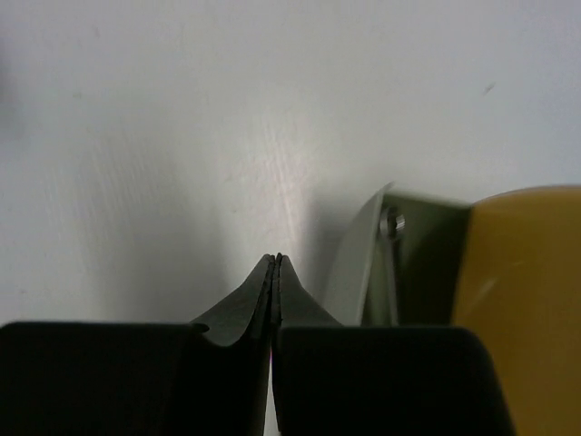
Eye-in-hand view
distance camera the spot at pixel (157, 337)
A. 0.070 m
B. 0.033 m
B
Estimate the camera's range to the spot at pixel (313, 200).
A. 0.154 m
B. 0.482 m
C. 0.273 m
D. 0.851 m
C
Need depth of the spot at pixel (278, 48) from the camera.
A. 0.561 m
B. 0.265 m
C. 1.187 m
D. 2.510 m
B
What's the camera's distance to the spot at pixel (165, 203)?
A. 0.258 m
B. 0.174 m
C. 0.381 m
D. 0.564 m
A
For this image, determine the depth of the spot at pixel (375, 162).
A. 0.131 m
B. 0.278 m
B
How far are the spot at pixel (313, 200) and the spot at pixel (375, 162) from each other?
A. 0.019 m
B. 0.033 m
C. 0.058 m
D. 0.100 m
C
